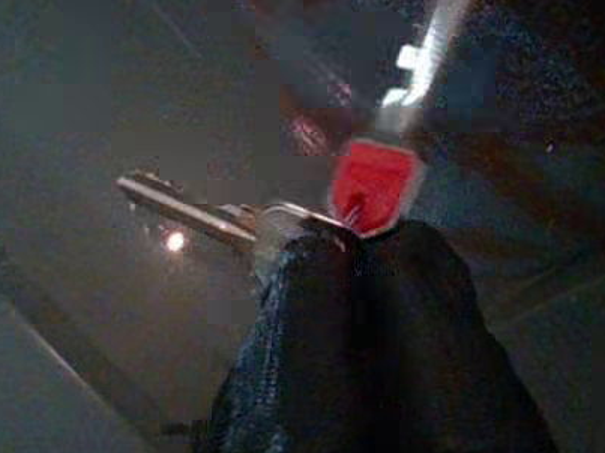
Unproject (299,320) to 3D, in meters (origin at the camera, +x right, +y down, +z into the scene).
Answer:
(0.000, 0.011, 0.070)

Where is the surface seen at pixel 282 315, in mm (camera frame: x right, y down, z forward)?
(-2, 10, 72)

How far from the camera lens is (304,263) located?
0.271ft

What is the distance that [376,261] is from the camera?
86 mm

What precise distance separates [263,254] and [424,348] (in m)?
0.042

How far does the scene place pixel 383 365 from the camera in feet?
0.225

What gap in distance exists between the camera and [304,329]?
0.069 meters

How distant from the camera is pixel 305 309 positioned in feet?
0.236

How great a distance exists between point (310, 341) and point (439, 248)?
3.0 centimetres

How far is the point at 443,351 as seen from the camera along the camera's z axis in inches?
2.61

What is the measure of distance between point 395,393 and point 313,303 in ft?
0.047

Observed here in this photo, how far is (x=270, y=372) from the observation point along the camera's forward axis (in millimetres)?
64

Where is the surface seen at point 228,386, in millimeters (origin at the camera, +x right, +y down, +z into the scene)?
(-8, 18, 71)

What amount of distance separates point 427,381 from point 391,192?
0.141 ft

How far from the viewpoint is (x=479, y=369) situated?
65 mm

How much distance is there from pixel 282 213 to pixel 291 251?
0.019 m

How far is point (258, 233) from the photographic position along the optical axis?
105 mm
